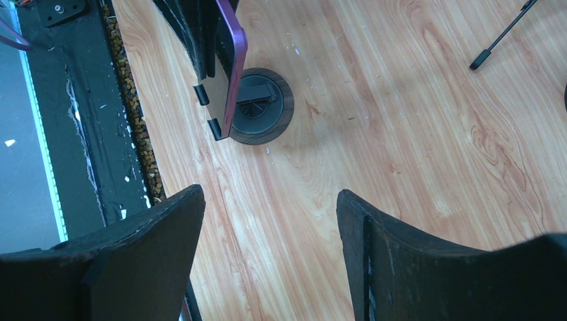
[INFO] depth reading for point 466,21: 323 millimeters
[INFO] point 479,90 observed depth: 312 millimeters
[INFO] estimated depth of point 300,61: 346 millimeters
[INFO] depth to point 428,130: 315 millimeters
